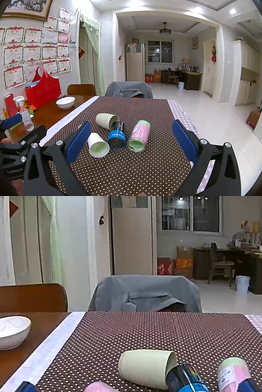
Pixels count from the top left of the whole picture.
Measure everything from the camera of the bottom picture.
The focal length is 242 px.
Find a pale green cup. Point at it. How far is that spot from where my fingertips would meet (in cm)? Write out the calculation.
Where the fingertips would meet: at (135, 377), depth ≈ 13.1 cm
Pale green cup: at (146, 366), depth ≈ 45.0 cm
Ahead = object depth − fingertip depth = 45.0 − 13.1 = 31.9 cm
Right of the fingertips ≈ 2.0 cm
Down from the fingertips ≈ 6.4 cm
Total distance = √(ahead² + right² + down²) = √(31.9² + 2.0² + 6.4²) = 32.6 cm
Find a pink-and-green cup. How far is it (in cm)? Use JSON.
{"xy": [231, 389], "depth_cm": 36.7}
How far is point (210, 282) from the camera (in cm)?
446.0
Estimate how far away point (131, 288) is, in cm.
113.3
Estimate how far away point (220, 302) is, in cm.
333.5
